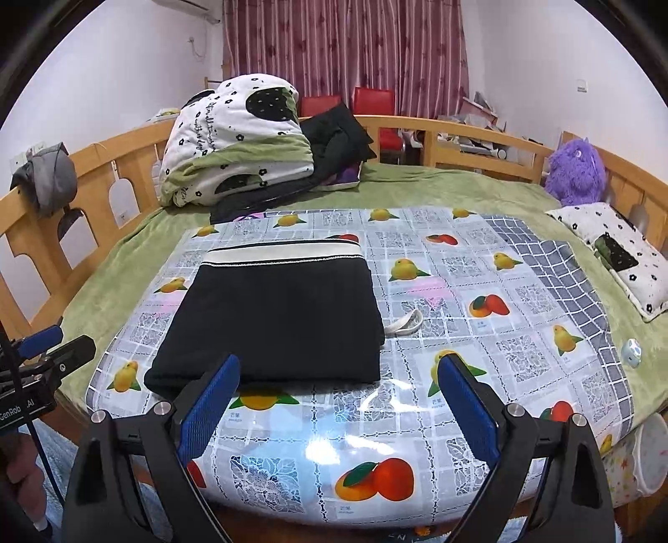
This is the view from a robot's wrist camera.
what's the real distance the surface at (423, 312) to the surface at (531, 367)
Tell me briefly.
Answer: approx 201 millimeters
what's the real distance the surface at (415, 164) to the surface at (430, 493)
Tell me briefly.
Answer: approx 2056 millimeters
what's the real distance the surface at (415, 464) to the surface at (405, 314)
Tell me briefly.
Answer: approx 233 millimeters
